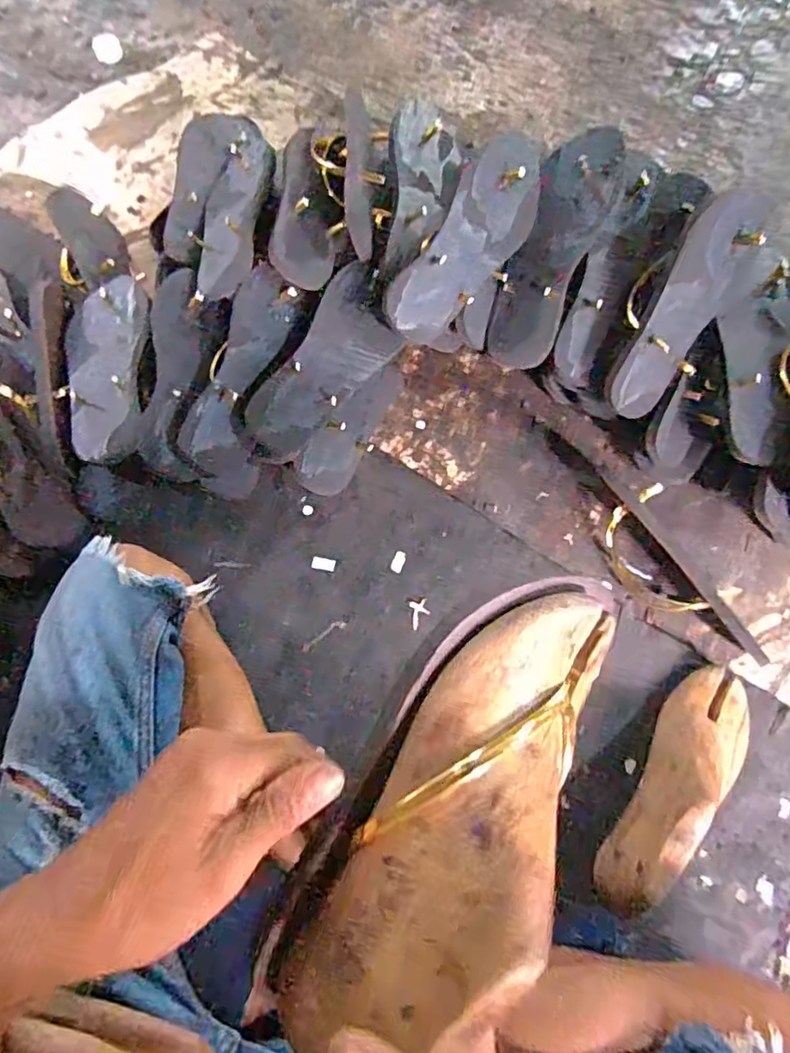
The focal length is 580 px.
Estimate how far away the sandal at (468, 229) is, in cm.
61.0
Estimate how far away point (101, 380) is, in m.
0.621
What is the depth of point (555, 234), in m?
0.633
